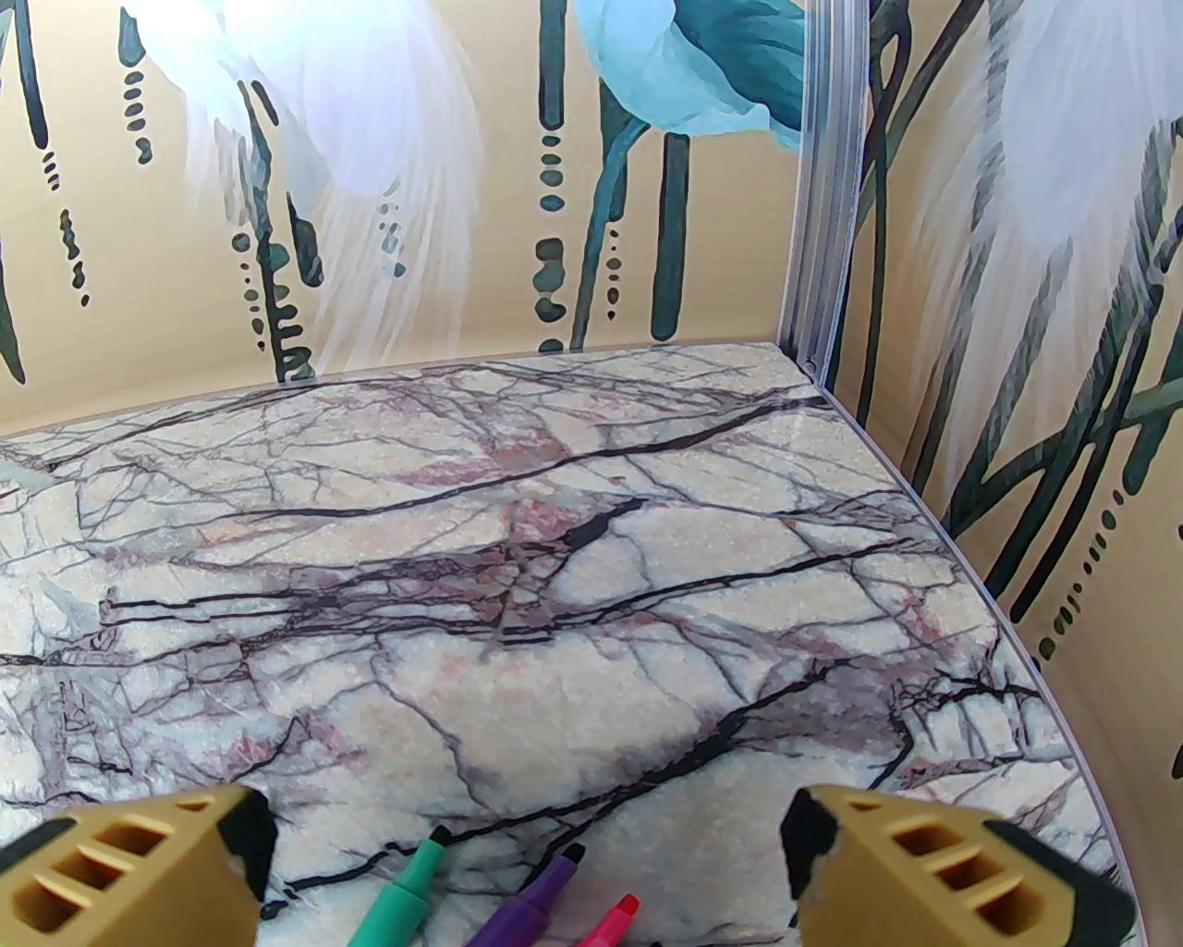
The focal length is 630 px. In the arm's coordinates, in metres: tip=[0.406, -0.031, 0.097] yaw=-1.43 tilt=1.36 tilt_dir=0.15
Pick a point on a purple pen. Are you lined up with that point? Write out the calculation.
Purple pen: pixel (540, 896)
Going straight down, the gripper lands at: (548, 894)
Offset right in the picture: about -0.002 m
Offset up in the picture: about -0.001 m
Picture right, in the arm's axes = (cos(yaw), sin(yaw)) = (cos(-1.43), sin(-1.43)) = (0.140, -0.990)
Picture up, in the arm's axes = (-sin(yaw), cos(yaw)) = (0.990, 0.140)
Move = offset right * picture right + offset up * picture up = -0.002 * (0.140, -0.990) + (-0.001) * (0.990, 0.140) = (-0.001, 0.002) m
Target = tip + move = (0.406, -0.031) + (-0.001, 0.002) = (0.405, -0.029) m
Length of the move = sqrt((-0.001)^2 + 0.002^2) = 0.002 m
Lined up (within 0.02 m)? 0.002 < 0.02, so yes
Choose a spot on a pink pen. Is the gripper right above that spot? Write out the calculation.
Pink pen: pixel (616, 919)
Going straight down, the gripper lands at: (548, 894)
Offset right in the picture: about 0.019 m
Offset up in the picture: about -0.009 m
Picture right, in the arm's axes = (cos(yaw), sin(yaw)) = (cos(-1.43), sin(-1.43)) = (0.140, -0.990)
Picture up, in the arm's axes = (-sin(yaw), cos(yaw)) = (0.990, 0.140)
Move = offset right * picture right + offset up * picture up = 0.019 * (0.140, -0.990) + (-0.009) * (0.990, 0.140) = (-0.006, -0.020) m
Target = tip + move = (0.406, -0.031) + (-0.006, -0.020) = (0.400, -0.051) m
Length of the move = sqrt((-0.006)^2 + (-0.020)^2) = 0.021 m
Lined up (within 0.02 m)? 0.021 >= 0.02, so no
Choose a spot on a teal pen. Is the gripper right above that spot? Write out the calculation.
Teal pen: pixel (407, 887)
Going straight down, the gripper lands at: (548, 894)
Offset right in the picture: about -0.041 m
Offset up in the picture: about 0.001 m
Picture right, in the arm's axes = (cos(yaw), sin(yaw)) = (cos(-1.43), sin(-1.43)) = (0.140, -0.990)
Picture up, in the arm's axes = (-sin(yaw), cos(yaw)) = (0.990, 0.140)
Move = offset right * picture right + offset up * picture up = -0.041 * (0.140, -0.990) + 0.001 * (0.990, 0.140) = (-0.005, 0.041) m
Target = tip + move = (0.406, -0.031) + (-0.005, 0.041) = (0.401, 0.010) m
Length of the move = sqrt((-0.005)^2 + 0.041^2) = 0.041 m
Lined up (within 0.02 m)? 0.041 >= 0.02, so no
